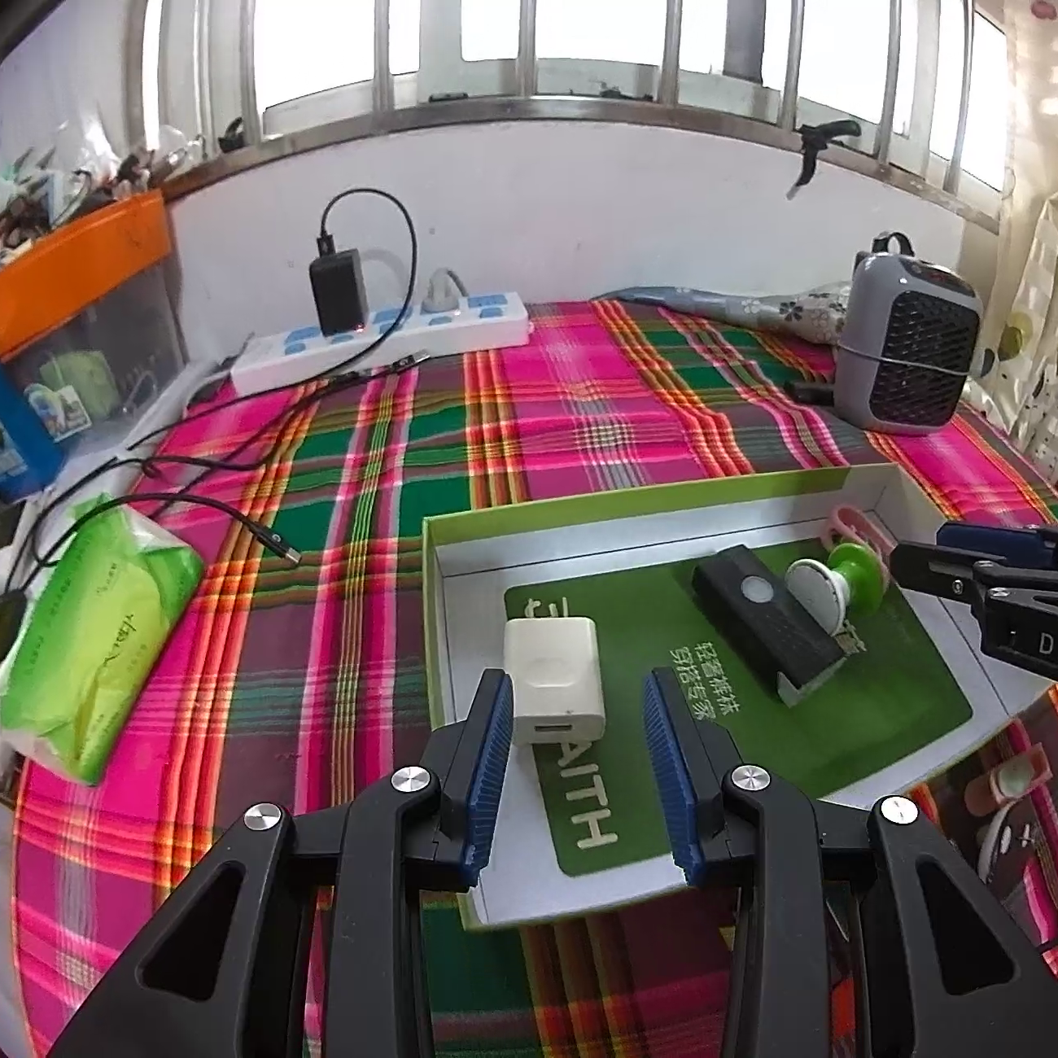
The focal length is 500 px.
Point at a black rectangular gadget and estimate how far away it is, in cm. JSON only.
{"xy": [767, 627], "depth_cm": 17.0}
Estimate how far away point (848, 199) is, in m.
0.40
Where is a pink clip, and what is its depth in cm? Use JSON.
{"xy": [849, 526], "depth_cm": 21.8}
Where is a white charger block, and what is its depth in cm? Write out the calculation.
Pixel: (553, 680)
Endpoints: (546, 616), (560, 744)
Size in pixels = sqrt((560 - 546)^2 + (744 - 616)^2) = 129 px
Actual size ≈ 4.4 cm
Depth = focal length * actual size / size in pixels = 500 * 4.4 / 129 = 17.1 cm
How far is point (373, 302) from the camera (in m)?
0.44
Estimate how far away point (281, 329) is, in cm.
43.4
